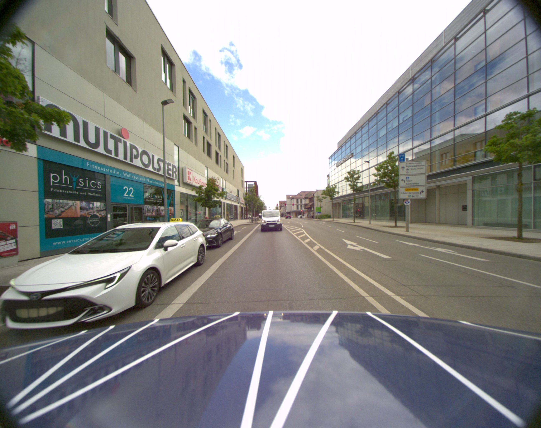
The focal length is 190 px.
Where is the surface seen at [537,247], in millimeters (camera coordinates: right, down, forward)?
(11732, 1376, 8381)

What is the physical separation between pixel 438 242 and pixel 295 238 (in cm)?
798

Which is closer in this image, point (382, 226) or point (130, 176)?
point (130, 176)

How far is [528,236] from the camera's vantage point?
446 inches

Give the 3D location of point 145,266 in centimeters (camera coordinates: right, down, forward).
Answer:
(-229, 91, 347)

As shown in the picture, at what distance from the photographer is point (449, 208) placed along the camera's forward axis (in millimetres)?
19488

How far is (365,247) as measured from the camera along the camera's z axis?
30.3ft

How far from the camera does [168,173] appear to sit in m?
15.3

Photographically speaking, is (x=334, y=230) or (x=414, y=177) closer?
(x=414, y=177)

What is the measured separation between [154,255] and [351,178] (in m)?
29.4

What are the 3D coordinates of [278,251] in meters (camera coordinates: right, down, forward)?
(0.33, 1.58, 8.41)

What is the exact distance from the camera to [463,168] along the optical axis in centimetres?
1620

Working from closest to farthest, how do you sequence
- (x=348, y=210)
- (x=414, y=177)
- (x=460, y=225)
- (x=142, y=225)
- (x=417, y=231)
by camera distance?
(x=142, y=225), (x=414, y=177), (x=417, y=231), (x=460, y=225), (x=348, y=210)

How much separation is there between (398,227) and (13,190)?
26.3 meters

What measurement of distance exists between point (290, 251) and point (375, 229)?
44.0ft

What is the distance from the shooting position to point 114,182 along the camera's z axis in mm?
10365

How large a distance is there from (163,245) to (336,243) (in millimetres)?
8389

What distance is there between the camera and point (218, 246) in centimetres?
924

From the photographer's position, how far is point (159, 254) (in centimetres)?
387

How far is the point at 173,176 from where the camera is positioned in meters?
16.3

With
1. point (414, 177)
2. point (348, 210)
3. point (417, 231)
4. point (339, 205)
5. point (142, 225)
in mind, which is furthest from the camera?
point (339, 205)

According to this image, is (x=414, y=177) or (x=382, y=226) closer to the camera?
(x=414, y=177)

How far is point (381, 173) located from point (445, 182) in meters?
5.38
